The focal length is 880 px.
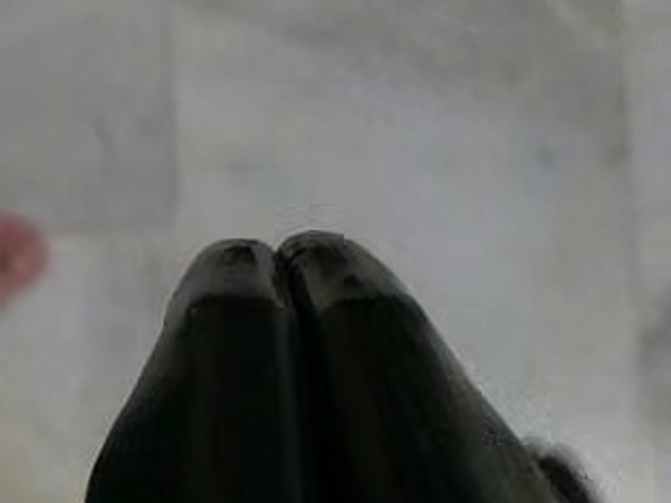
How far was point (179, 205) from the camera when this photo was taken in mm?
647

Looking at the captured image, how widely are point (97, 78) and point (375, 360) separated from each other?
0.62 m

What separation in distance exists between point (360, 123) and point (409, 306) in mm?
575

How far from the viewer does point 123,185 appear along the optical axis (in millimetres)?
647

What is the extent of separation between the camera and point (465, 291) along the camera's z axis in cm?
64.1

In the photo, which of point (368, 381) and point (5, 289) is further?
point (5, 289)

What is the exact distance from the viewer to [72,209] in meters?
0.65

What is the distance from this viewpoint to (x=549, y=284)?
0.64 m

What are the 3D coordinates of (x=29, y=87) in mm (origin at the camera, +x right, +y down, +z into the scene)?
(-236, -127, 649)

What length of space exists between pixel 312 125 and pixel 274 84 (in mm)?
42

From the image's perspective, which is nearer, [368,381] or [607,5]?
[368,381]

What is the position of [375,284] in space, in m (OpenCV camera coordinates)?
(0.003, 0.003, 0.079)

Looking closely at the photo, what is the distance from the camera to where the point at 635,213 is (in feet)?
2.10

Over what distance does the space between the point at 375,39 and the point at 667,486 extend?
37.0cm

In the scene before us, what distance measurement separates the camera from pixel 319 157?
2.113ft

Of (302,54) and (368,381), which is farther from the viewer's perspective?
(302,54)

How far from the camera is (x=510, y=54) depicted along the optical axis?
643mm

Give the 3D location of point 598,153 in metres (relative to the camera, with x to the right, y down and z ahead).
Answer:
(0.182, -0.069, 0.641)

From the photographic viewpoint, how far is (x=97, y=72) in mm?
646

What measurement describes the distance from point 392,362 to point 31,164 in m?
0.63

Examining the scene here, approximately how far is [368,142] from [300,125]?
52mm
